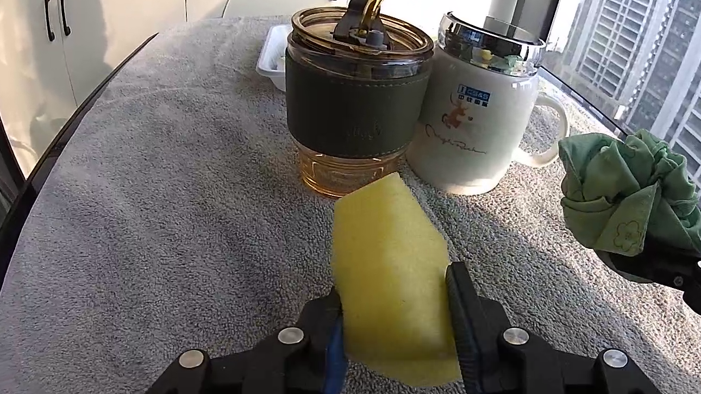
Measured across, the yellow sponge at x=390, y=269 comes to 0.034 m.
